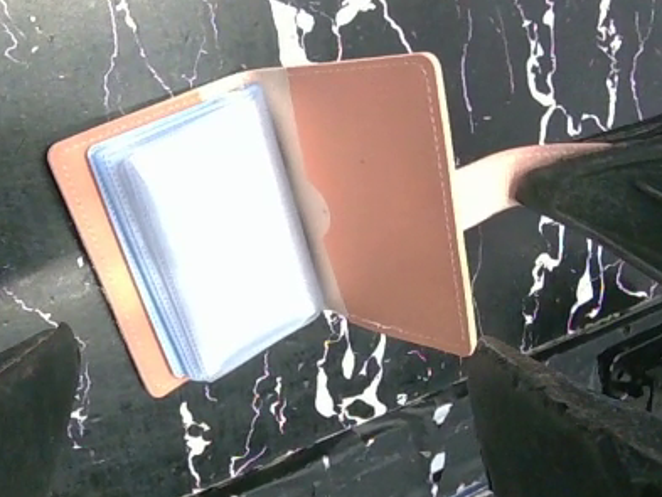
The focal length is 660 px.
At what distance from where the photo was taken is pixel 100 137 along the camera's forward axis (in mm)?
220

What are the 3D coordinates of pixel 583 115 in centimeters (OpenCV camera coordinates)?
(13.0, -6.9, 35.4)

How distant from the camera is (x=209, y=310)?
24.4cm

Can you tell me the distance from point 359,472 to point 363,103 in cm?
19.8

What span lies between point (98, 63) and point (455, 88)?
0.522 feet

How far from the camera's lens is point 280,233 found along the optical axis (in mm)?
253

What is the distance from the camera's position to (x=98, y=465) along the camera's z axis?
24.9 cm

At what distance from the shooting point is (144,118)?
0.742 feet

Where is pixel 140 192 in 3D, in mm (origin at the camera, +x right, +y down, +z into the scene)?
(-65, -19, 221)

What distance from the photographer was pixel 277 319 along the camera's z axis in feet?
0.85

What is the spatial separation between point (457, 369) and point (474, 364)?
0.21m

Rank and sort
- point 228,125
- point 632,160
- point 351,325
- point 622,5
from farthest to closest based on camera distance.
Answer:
point 622,5 → point 351,325 → point 228,125 → point 632,160

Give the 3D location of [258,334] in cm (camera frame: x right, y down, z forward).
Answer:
(-2.9, 3.4, 25.8)

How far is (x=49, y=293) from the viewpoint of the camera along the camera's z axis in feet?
0.74

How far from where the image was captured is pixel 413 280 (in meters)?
0.23

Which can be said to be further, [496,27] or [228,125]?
[496,27]

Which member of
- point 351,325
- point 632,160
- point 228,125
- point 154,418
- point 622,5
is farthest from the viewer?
point 622,5

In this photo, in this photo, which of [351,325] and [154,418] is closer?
[154,418]

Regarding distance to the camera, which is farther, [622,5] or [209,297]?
[622,5]

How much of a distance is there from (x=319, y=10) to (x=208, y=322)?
12.7cm

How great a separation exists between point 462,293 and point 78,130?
0.453 ft

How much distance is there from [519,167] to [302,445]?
0.16 meters

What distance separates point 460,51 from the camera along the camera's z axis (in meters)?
0.30
